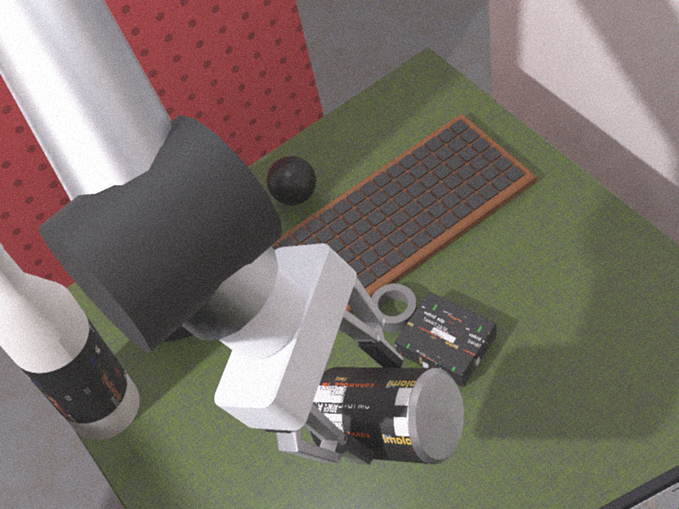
the can at (395, 411)–the ball at (291, 180) distance:
42.5 cm
the keyboard at (415, 204) z distance from camera:
112.3 cm
the ball at (291, 180) observed depth:
112.6 cm
depth reading for the spot at pixel (176, 103):
158.3 cm
3D dist the spot at pixel (456, 222) to the keyboard at (415, 204):
5.2 cm
camera range to the spot at pixel (429, 156):
115.9 cm
the spot at pixel (410, 326) vs the can at (395, 411) nearer:
the can at (395, 411)
shallower of the spot at pixel (456, 222) and the spot at pixel (84, 222):
the spot at pixel (84, 222)
